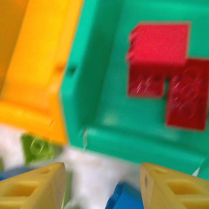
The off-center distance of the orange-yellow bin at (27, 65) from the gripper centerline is 8.8 cm to the left.
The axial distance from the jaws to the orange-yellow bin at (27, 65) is 13.7 cm.
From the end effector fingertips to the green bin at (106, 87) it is 10.5 cm.
